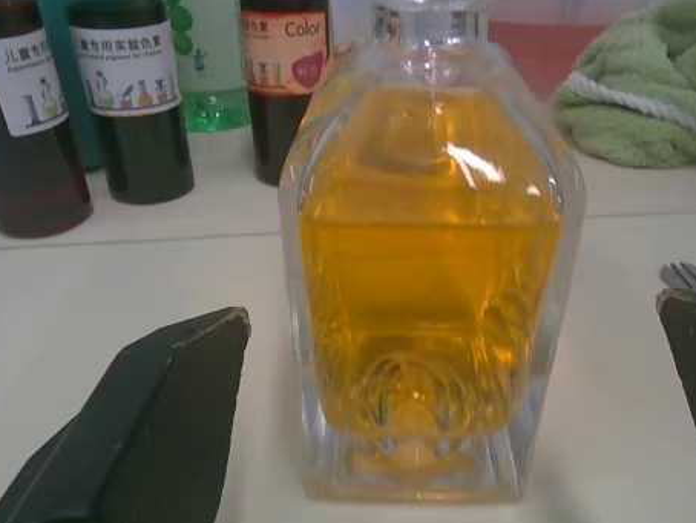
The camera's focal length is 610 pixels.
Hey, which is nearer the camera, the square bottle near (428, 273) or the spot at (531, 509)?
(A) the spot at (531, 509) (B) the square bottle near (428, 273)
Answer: B
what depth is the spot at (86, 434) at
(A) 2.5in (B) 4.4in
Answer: A
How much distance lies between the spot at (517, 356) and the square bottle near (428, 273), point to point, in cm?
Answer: 2.6cm
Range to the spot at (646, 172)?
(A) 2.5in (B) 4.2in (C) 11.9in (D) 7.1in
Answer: C
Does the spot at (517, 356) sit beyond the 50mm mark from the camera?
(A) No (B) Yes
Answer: B
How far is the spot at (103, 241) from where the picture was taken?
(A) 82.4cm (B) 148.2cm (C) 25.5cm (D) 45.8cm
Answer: C
